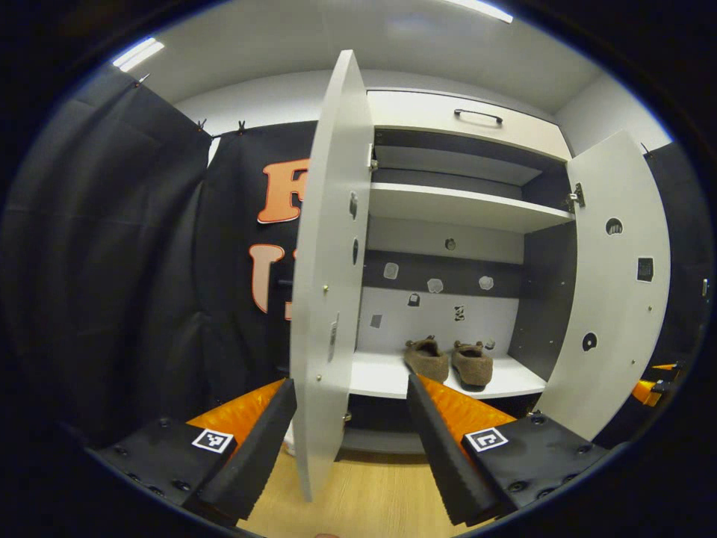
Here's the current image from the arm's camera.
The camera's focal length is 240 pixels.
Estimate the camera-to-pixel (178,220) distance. About 731 millimetres
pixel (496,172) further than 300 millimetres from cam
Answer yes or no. Yes
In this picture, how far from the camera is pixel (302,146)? About 837 millimetres
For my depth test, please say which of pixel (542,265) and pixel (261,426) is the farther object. Pixel (542,265)
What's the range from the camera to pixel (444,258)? About 718 millimetres
